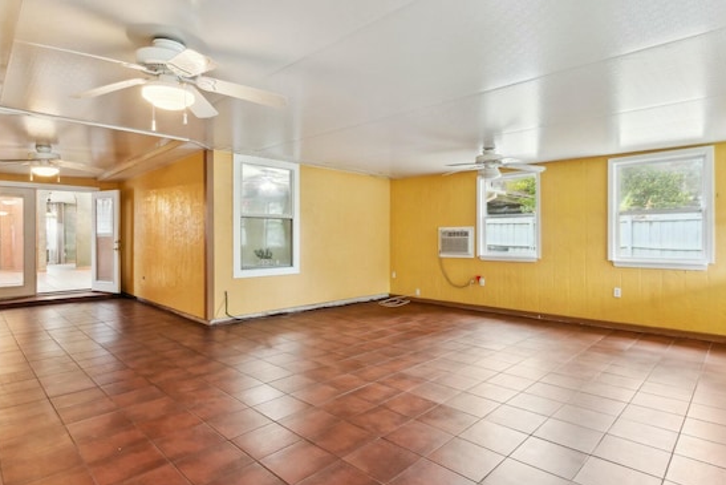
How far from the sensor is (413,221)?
748 centimetres

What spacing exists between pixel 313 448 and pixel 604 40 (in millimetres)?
2923

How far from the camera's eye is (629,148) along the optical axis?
487cm

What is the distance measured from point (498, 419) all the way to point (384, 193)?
553cm

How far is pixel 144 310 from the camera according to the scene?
645 centimetres

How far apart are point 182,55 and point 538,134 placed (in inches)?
146

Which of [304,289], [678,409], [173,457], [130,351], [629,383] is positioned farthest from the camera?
[304,289]

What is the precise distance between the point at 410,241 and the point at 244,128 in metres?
4.09

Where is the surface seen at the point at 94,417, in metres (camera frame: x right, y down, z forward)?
(-1.78, 1.16, 2.66)

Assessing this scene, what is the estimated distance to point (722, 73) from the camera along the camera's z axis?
272 cm

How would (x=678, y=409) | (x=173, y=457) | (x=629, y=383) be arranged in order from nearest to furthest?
(x=173, y=457) → (x=678, y=409) → (x=629, y=383)

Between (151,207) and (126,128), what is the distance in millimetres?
2930

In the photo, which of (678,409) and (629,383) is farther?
(629,383)

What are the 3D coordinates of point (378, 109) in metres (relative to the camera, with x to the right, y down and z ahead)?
(0.15, -1.23, 3.65)

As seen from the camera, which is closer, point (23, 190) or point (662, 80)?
point (662, 80)

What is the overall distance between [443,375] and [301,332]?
2087 mm

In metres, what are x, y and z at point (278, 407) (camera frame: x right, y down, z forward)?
(-0.60, 1.17, 2.82)

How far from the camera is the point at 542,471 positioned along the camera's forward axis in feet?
6.76

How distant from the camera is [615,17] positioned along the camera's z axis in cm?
208

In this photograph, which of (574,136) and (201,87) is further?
(574,136)

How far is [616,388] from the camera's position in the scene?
10.4 feet

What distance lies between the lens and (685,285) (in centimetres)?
474

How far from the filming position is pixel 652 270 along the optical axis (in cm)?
496
